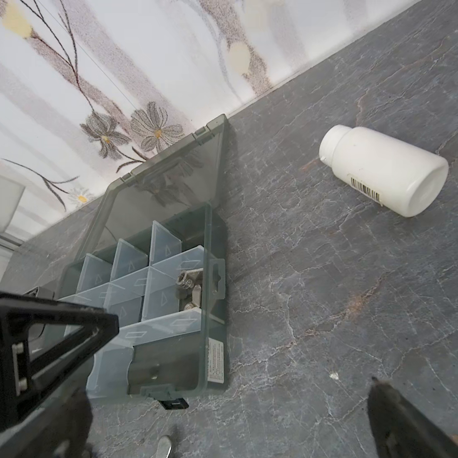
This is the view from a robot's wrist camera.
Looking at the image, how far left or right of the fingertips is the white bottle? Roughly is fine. 13 centimeters to the right
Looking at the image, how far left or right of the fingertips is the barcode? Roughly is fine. 12 centimeters to the right
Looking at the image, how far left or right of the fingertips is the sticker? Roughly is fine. 1 centimeter to the left
